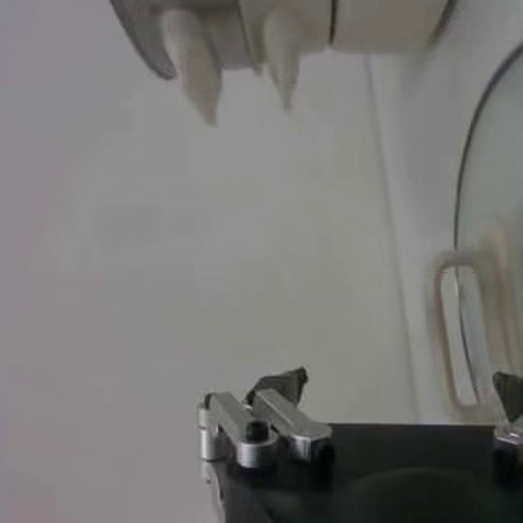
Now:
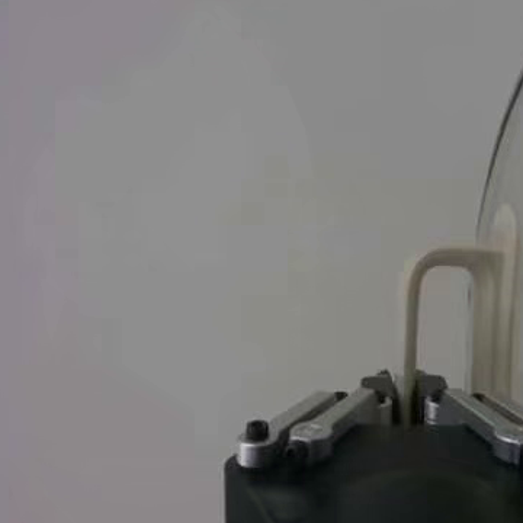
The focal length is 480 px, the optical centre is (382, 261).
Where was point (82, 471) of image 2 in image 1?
out of view
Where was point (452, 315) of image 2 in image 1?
[179, 338]
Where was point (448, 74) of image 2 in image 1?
[151, 116]
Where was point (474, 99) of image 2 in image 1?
[178, 136]
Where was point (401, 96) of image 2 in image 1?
[108, 138]
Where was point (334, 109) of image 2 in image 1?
[40, 153]
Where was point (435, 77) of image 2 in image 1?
[139, 119]
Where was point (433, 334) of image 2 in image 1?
[163, 359]
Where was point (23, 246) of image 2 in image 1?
out of view
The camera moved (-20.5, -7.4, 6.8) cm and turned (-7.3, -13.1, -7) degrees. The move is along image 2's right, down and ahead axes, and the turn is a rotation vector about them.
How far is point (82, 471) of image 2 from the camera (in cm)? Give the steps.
Match in image 1: out of view, so can't triangulate
Estimated depth ≈ 65.1 cm
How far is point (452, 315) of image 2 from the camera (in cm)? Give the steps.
Match in image 1: (179, 338)
Lens distortion: small
With the camera's turn undone = (179, 338) rotated by (7.3, 13.1, 7) degrees = (296, 256)
Disparity in x = 296 - 452 = -156 px
Pixels from centre = 296 - 382 = -86 px
Depth = (focal length · move right - pixels from centre · move ahead) / disparity = (480 · (-20.5) - (-86) · 6.8) / (-156) = (-9840 - (-584.8)) / (-156) = -9255.2 / (-156) = 59.3 cm
